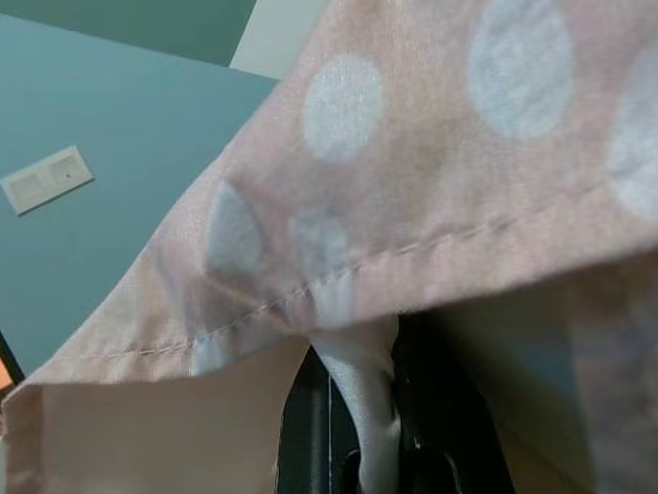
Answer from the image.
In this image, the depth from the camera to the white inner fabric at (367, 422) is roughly 7 centimeters.
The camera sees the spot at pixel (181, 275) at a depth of 8 centimeters.
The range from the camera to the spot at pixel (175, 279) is 8 centimeters.
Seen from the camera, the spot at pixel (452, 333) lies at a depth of 8 centimeters.
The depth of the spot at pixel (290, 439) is 7 centimeters.
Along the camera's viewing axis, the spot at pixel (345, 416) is 7 centimeters out.
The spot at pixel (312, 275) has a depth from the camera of 7 centimeters.
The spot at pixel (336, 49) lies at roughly 6 centimeters from the camera.
